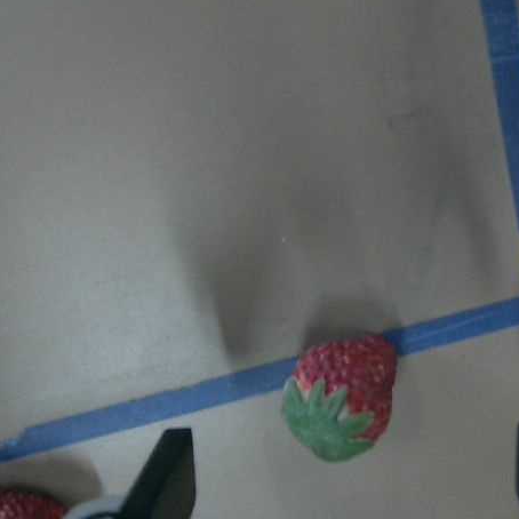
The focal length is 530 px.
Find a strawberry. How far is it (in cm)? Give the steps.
Pixel: (336, 405)
Endpoints: (329, 461), (345, 341)
Size in pixels = sqrt((345 - 329)**2 + (461 - 341)**2) = 121 px
Real size ~ 3.3 cm
Distance from the camera = focal length * real size / size in pixels = 530 * 3.3 / 121 = 14.5 cm
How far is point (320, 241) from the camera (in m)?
0.160
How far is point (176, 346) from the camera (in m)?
0.166
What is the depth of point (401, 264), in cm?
16.4
